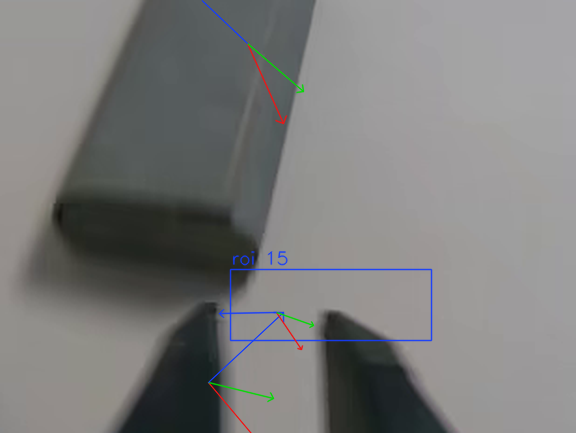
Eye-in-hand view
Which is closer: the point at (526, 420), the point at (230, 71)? The point at (526, 420)
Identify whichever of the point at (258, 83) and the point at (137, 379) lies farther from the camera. The point at (258, 83)
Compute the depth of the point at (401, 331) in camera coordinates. 21.1 centimetres
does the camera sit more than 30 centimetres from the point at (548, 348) No
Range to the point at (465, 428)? 19.2 centimetres
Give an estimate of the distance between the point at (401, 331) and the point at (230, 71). 9.8 centimetres
